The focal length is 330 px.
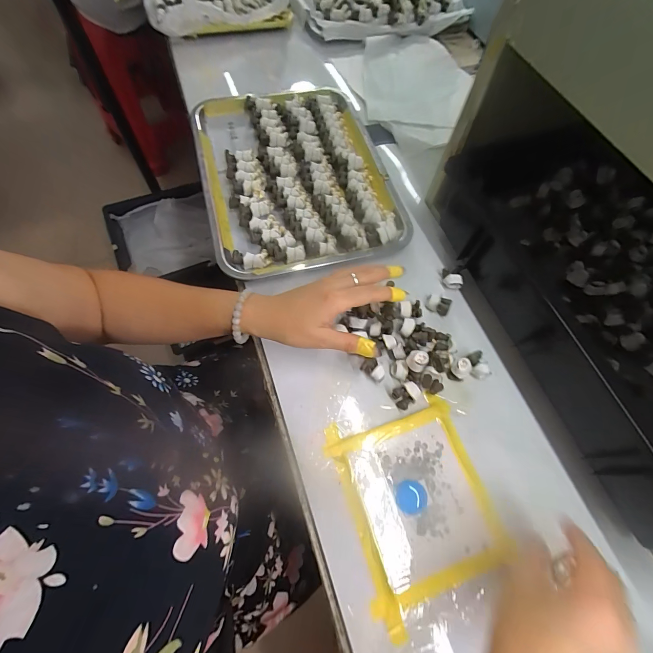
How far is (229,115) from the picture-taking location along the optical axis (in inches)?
21.50

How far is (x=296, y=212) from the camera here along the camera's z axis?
447mm

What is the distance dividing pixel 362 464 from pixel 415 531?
0.251 ft

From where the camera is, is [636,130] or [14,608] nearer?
[14,608]

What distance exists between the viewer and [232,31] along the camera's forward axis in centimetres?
67.6

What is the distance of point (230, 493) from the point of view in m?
0.277

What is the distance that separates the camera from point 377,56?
2.309ft

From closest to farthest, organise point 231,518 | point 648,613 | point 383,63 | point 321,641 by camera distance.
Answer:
point 231,518
point 648,613
point 383,63
point 321,641

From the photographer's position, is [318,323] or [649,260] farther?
[649,260]

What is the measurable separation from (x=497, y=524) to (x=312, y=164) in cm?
49.8

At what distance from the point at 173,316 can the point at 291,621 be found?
1175mm

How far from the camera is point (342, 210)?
0.457m

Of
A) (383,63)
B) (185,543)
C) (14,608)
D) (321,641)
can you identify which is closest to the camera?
(14,608)

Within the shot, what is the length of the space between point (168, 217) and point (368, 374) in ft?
3.186

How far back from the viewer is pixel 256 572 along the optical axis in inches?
16.58

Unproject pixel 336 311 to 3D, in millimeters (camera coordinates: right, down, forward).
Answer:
(9, -14, 309)

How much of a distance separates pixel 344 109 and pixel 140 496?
617 millimetres

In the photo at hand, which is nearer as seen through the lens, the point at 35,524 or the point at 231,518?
the point at 35,524

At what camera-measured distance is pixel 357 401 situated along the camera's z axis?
363mm

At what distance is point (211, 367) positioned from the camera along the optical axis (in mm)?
553

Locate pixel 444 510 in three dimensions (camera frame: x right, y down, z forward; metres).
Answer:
(0.116, 0.181, 0.321)

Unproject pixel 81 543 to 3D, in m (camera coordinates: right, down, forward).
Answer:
(-0.132, 0.117, 0.176)

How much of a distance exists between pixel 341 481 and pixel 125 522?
0.194m
